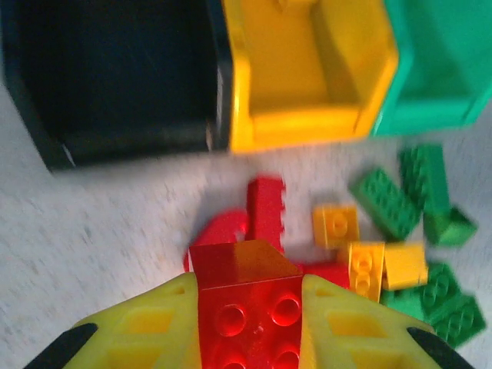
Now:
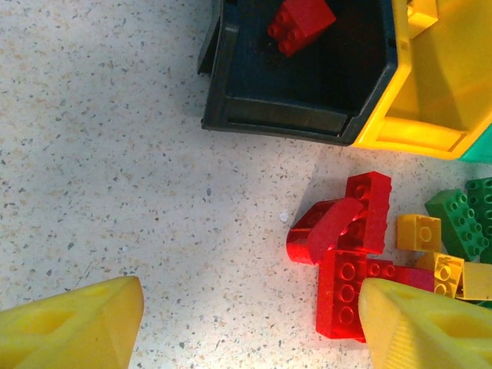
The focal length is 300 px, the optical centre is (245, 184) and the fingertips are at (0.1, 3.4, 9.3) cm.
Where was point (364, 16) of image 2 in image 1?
[202, 15]
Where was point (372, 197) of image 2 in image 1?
[260, 202]
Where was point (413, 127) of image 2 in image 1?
[297, 115]
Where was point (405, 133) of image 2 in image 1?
[289, 124]
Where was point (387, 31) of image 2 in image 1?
[214, 30]
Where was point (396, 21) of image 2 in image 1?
[226, 16]
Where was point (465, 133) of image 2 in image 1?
[362, 108]
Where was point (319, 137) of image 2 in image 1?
[190, 151]
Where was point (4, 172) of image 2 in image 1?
out of view
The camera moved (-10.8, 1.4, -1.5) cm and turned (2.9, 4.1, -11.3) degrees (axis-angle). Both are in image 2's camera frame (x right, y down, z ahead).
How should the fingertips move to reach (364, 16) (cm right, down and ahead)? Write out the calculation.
Match in image 1: (202, 15)
Lens distortion: small
Corrected for the turn = (202, 15) rotated by (-2.9, -4.1, 11.3) degrees = (214, 26)
Shift in x = 214 - 364 = -150 px
Pixels from centre = 214 - 245 = -31 px
Depth = (focal length * move right - pixels from centre * move ahead) / shift = (300 * (-10.8) - (-31) * (-1.5)) / (-150) = (-3240 - 46.5) / (-150) = -3286.5 / (-150) = 21.9 cm
Right of the camera: about 8.8 cm
Down from the camera: about -12.4 cm
From the fingertips = (right, down, depth) - fingertips = (8.8, -12.4, 21.9) - (0.1, 3.4, 9.3) = (8.7, -15.8, 12.6) cm
Between the fingers? no
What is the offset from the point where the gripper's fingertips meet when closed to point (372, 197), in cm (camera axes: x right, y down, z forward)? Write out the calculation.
Match in image 1: (260, 202)
Lens distortion: small
Corrected for the turn = (260, 202) rotated by (-2.9, -4.1, 11.3) degrees = (233, 218)
Shift in x = 233 - 372 = -139 px
Pixels from centre = 233 - 245 = -12 px
Depth = (focal length * move right - pixels from centre * move ahead) / shift = (300 * (-10.8) - (-12) * (-1.5)) / (-139) = (-3240 - 18) / (-139) = -3258 / (-139) = 23.4 cm
Right of the camera = (x - centre x) * depth / focal length = (372 - 245) * 23.4 / 300 = 9.9 cm
Down from the camera = (y - centre y) * depth / focal length = (197 - 184) * 23.4 / 300 = 1.0 cm
From the fingertips = (right, down, depth) - fingertips = (9.9, 1.0, 23.4) - (0.1, 3.4, 9.3) = (9.8, -2.4, 14.1) cm
Between the fingers? no
